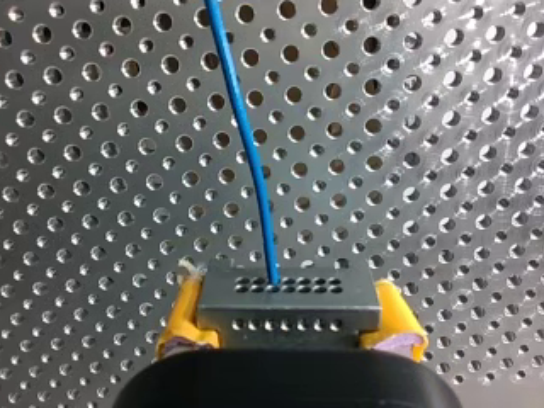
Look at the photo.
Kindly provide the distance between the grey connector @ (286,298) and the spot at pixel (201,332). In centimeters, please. I'd say 2 cm.
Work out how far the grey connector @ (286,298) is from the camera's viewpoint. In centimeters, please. It's about 13 cm away.
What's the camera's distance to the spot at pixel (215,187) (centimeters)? Its depth is about 28 cm.
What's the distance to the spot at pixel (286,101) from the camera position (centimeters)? About 27 cm.
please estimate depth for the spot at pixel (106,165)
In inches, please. About 11 in from the camera.
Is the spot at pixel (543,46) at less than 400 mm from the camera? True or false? True
